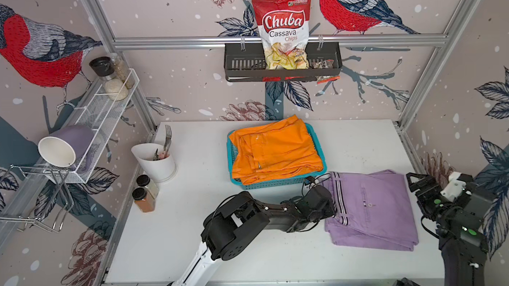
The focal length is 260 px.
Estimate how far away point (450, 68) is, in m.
1.00
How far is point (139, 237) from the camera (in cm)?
90.3
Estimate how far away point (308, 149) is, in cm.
98.8
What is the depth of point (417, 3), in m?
0.88
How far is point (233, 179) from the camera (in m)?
0.92
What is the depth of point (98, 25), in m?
0.88
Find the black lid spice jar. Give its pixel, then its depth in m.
(103, 66), 0.795 m
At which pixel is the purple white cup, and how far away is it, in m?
(64, 147), 0.618 m
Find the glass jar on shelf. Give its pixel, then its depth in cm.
(121, 70), 86.6 cm
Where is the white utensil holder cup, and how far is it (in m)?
(163, 170), 0.990 m
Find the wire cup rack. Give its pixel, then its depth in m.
(29, 197), 0.595 m
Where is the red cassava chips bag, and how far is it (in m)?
(282, 21), 0.815 m
